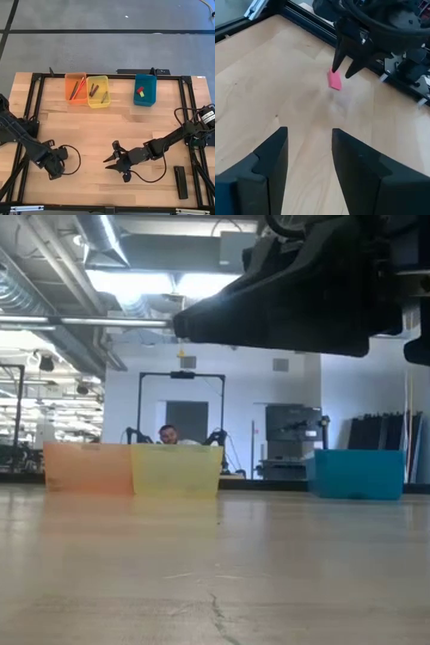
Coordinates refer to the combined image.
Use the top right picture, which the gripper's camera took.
Along the camera's viewing axis, the spot at [400, 145] is 340 millimeters out.
For the eraser at [335, 80] versus the spot at [382, 15], closer to the camera is the spot at [382, 15].
The range from the camera to the spot at [420, 123] is 430 millimeters.
The spot at [254, 122] is more remote from the camera than the spot at [265, 152] by 144 millimeters.
The spot at [279, 156] lies at roughly 73 millimeters from the camera.
The image puts the spot at [406, 200] at a depth of 53 millimeters.
